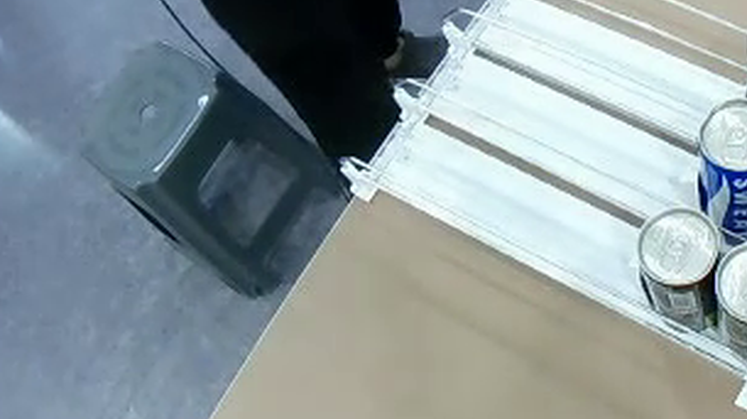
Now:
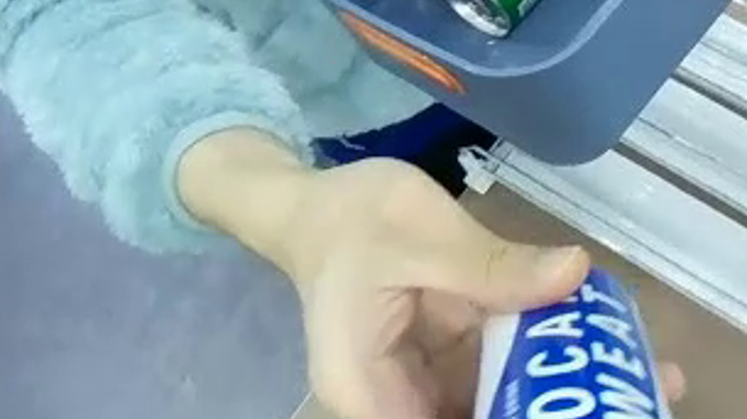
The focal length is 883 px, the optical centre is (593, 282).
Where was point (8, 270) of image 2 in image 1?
out of view
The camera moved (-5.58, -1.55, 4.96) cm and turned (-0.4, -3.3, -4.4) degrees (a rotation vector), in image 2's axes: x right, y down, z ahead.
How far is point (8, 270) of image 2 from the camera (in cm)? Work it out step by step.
Same point in image 1: out of view, so can't triangulate
Depth ≈ 186.3 cm
